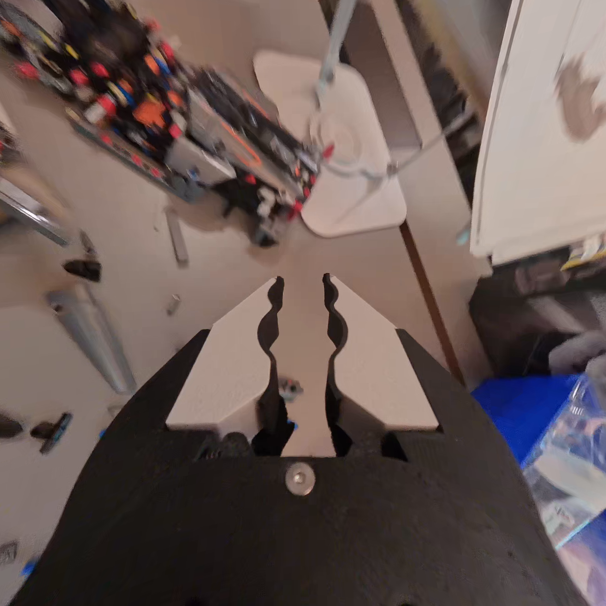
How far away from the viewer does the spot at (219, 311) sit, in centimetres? Approximately 22.6 cm.
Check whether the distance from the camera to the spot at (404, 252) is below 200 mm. No.
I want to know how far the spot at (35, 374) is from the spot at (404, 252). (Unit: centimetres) Approximately 37.6 cm.
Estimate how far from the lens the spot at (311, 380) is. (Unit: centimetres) Approximately 25.2 cm.
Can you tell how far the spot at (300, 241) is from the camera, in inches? Approximately 10.8 in.
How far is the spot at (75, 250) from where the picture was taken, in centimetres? Approximately 18.9 cm.
